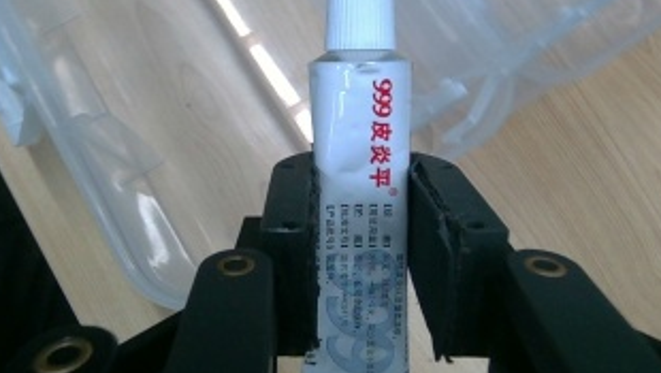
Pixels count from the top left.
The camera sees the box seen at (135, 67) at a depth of 11.7 inches.
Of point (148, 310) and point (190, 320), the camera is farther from point (148, 310).
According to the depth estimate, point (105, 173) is 11.2 inches from the camera.
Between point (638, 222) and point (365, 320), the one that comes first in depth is point (365, 320).
